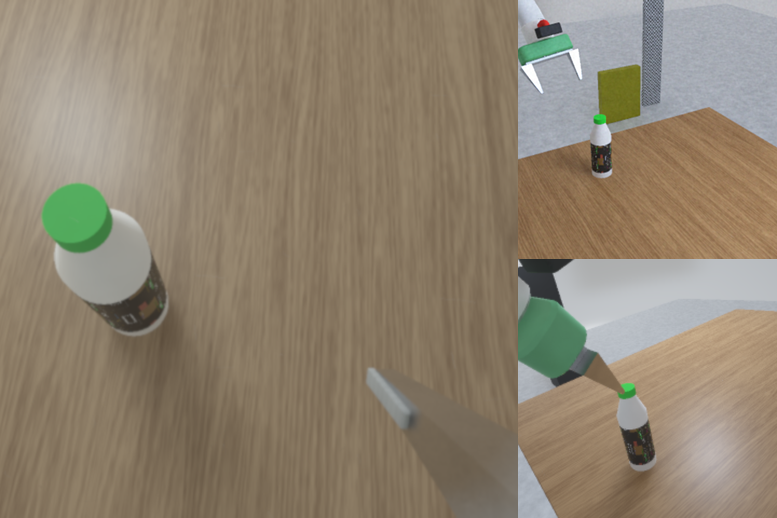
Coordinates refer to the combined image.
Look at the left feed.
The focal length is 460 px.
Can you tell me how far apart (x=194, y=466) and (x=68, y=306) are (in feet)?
0.496

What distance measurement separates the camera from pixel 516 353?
1.189ft

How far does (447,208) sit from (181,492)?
29.5 centimetres

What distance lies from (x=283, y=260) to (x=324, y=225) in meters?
0.045

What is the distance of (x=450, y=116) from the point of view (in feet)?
1.410

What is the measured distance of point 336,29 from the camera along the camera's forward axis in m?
0.457

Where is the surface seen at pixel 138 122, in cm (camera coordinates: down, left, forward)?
(-12.4, 10.9, 40.7)

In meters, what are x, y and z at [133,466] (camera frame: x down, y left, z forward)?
(0.144, 0.087, 0.312)

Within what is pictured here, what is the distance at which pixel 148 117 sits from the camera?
41.0cm

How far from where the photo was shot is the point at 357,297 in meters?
0.367

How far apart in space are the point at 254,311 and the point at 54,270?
0.163 metres

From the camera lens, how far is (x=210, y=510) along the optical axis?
0.307 meters

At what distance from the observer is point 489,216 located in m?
0.399

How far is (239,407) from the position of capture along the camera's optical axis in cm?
33.2

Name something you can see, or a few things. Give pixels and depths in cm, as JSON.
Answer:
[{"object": "bottle", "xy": [105, 259], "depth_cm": 21.9}]
